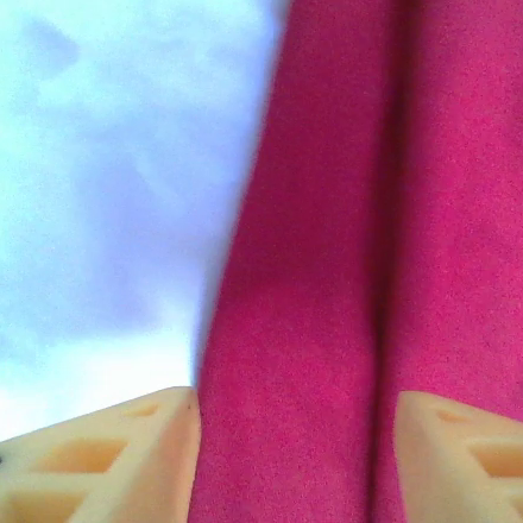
In camera coordinates, the t-shirt at (302,310) has a depth of 5 inches.
